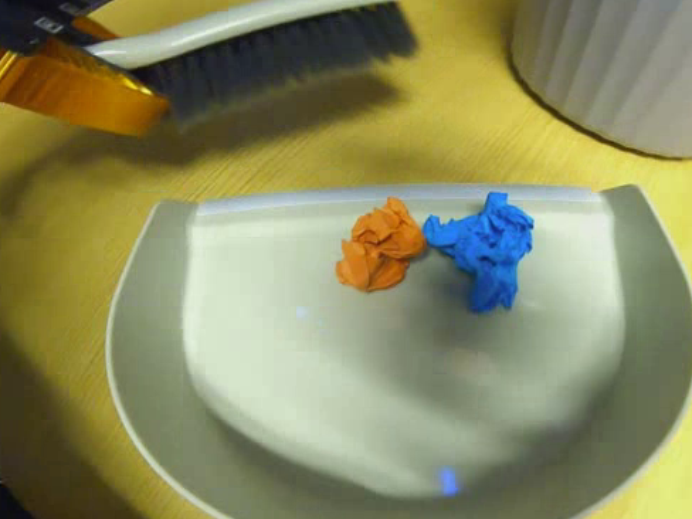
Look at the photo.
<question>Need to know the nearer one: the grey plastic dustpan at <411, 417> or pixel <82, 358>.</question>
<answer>the grey plastic dustpan at <411, 417></answer>
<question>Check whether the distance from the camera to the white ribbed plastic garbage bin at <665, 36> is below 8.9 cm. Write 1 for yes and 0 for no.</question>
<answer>0</answer>
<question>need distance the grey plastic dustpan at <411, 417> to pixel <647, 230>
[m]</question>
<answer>0.120 m</answer>
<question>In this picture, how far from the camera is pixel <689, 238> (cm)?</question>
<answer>19.9 cm</answer>
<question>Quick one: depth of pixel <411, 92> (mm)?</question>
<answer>284 mm</answer>
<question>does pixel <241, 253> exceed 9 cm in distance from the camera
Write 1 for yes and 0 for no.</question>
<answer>1</answer>
